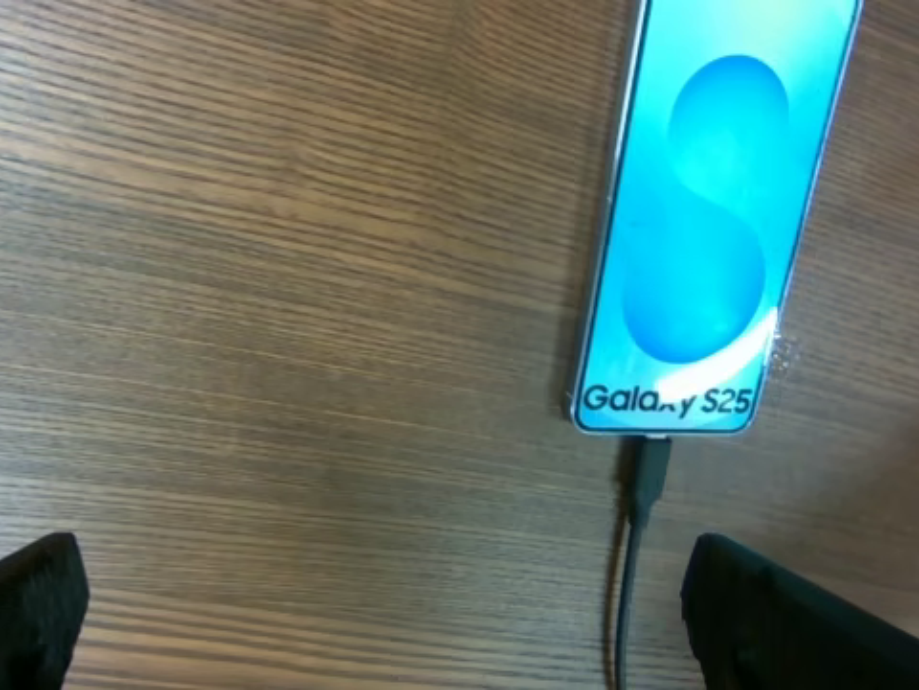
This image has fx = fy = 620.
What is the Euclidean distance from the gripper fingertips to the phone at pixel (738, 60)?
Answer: 18.0 cm
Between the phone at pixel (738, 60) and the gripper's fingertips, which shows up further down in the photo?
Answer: the gripper's fingertips
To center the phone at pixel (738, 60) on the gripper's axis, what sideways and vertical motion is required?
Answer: 10.3 cm right / 6.8 cm up
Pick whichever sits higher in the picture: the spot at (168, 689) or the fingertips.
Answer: the fingertips
